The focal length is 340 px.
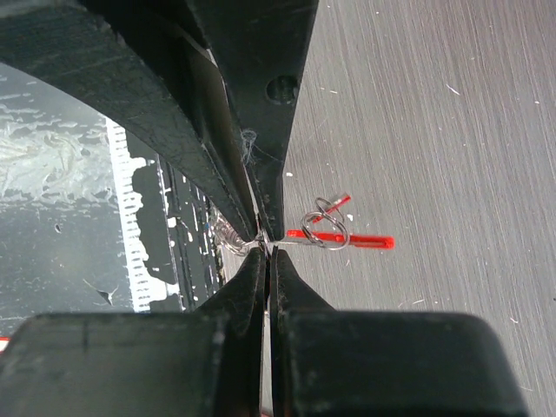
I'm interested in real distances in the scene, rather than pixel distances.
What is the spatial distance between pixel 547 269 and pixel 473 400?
58.8 centimetres

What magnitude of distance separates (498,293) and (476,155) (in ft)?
0.65

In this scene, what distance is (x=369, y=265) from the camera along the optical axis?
1.590ft

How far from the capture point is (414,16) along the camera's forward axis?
0.50 m

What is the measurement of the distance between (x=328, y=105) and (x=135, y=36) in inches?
18.28

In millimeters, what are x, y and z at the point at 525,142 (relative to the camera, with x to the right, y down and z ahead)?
(364, -102, 488)

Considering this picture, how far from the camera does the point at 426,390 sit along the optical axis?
2.9 centimetres

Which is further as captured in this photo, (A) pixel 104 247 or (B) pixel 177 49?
(A) pixel 104 247

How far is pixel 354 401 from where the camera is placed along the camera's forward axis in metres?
0.03

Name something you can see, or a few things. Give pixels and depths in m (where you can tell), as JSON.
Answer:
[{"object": "ring", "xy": [327, 228]}, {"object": "red tag", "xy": [347, 239], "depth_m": 0.483}, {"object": "red key", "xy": [365, 241], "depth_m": 0.483}]

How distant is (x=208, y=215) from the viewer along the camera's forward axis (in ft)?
1.61

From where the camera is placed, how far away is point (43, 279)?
490 mm

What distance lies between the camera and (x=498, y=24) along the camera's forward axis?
0.50 metres

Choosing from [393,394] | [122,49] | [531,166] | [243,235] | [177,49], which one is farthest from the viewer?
[531,166]

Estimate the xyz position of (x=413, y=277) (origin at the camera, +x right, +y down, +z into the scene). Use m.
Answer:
(0.200, 0.093, 0.483)

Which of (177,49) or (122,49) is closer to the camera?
(122,49)

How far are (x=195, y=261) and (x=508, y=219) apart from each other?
45.2 centimetres

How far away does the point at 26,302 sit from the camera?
0.49 m
